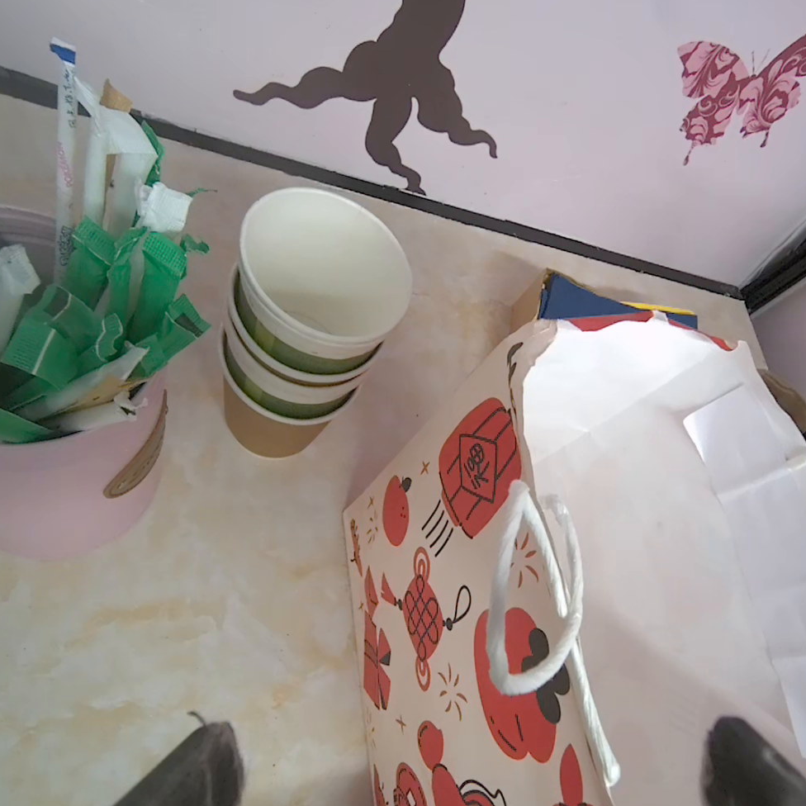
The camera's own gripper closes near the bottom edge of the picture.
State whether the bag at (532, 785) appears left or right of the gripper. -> right
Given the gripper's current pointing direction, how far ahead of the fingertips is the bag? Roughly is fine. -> 7 centimeters
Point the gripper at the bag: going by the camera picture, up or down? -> down
